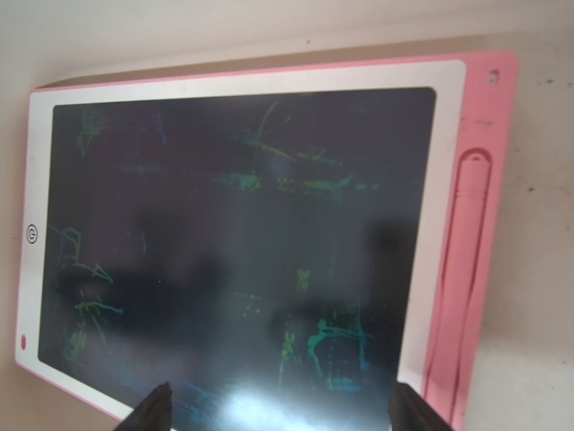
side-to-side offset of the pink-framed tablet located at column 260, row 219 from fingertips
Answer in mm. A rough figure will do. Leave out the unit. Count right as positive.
-10
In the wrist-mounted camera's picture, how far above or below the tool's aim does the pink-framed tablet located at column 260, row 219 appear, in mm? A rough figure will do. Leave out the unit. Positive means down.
-39
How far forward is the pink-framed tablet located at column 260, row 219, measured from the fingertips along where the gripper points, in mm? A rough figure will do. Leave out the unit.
59
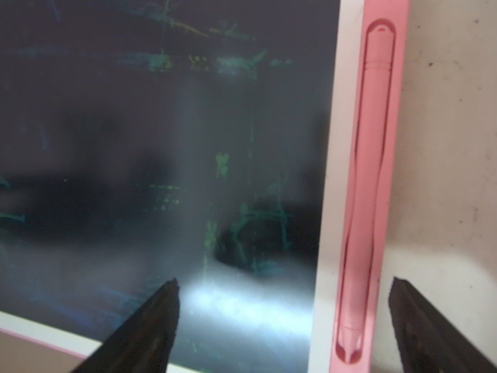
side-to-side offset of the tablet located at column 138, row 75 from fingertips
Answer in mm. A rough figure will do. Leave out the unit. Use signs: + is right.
-63
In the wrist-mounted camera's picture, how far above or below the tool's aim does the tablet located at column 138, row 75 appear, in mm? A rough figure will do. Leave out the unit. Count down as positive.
-66
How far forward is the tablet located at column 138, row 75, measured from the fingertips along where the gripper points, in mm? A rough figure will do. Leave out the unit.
49
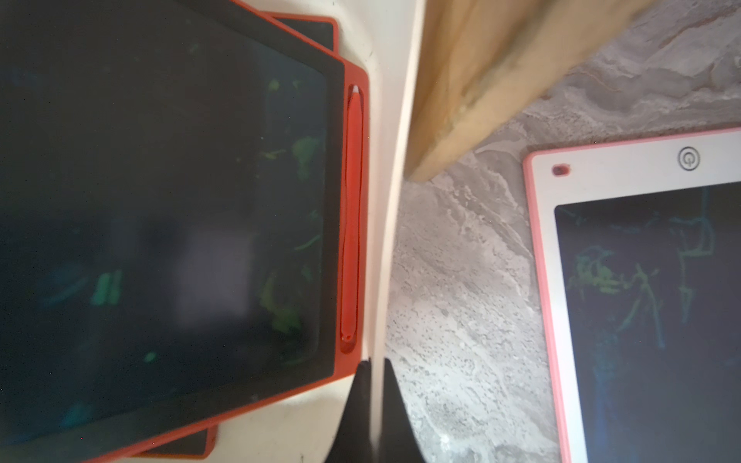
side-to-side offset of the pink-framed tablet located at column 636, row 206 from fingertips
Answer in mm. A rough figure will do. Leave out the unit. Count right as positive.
147
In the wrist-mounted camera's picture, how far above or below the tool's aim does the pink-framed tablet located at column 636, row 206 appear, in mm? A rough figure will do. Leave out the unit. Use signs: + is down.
-33
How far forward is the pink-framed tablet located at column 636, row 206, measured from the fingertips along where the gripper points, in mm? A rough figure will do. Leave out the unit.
73
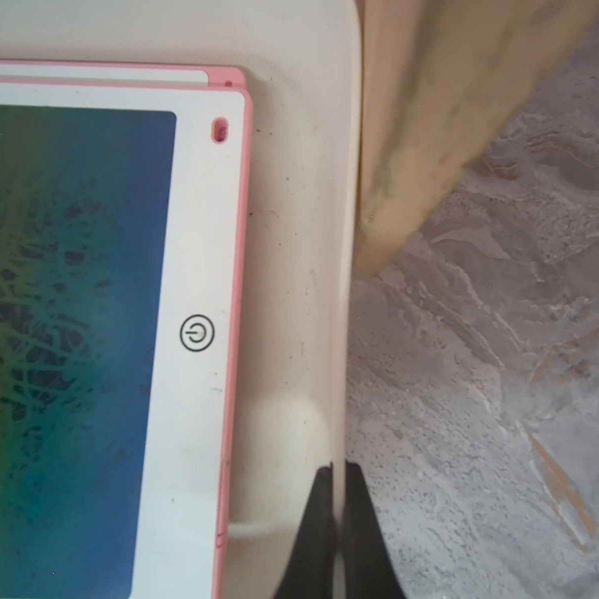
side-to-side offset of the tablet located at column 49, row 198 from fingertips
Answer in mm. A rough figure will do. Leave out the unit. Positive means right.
-102
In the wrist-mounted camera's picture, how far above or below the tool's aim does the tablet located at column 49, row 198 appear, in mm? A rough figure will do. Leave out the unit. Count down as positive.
-63
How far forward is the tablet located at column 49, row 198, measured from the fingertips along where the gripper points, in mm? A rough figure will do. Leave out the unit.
58
